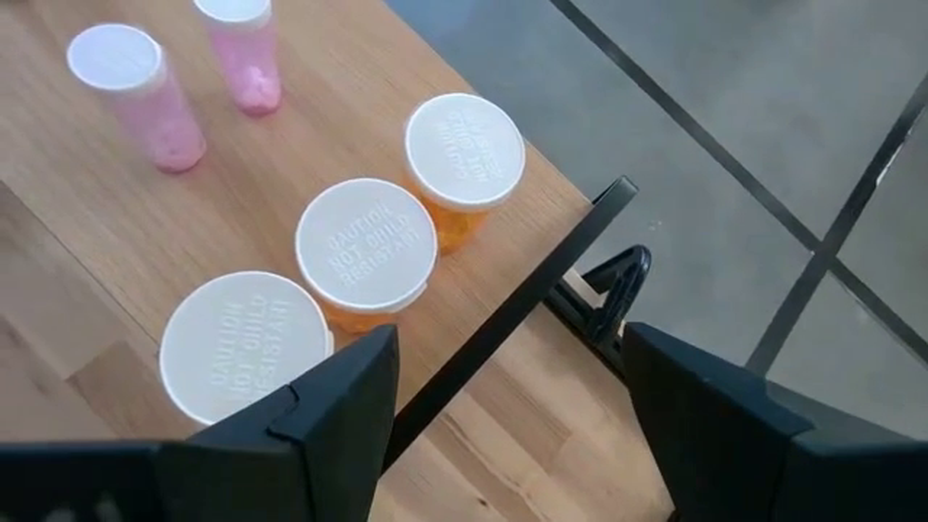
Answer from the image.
[request] From the wrist cam's point of view, where is the orange bottles relative to the gripper's aim, horizontally and vertically?
[reply] Translate 0.045 m to the left and 0.006 m up.
[request] Along the approach direction, how far is the orange bottles past the fingertips?
[reply] Estimated 0.047 m.
